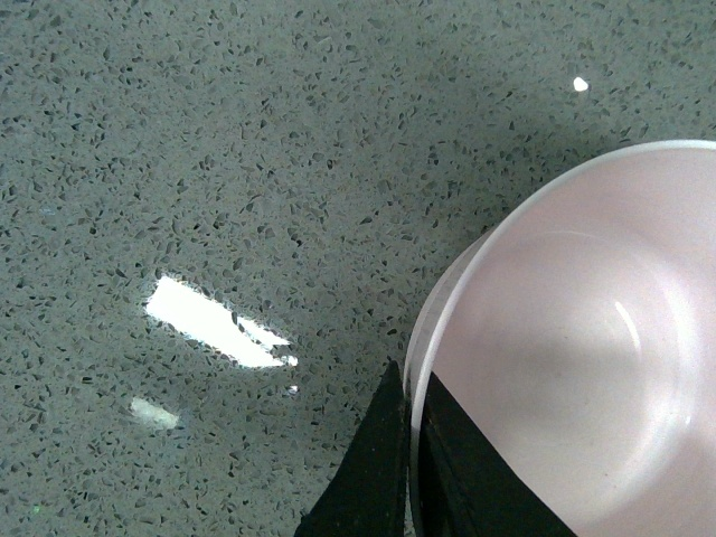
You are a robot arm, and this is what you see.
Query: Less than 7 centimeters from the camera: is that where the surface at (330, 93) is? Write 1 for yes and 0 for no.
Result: 0
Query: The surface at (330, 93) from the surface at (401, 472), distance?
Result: approx 10.5 centimeters
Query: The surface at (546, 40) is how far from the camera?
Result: 13.3 centimeters or so.
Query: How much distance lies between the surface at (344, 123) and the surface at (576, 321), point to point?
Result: It's about 9.1 centimeters.
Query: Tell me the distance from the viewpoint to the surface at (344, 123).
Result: I'd estimate 13.1 centimeters.
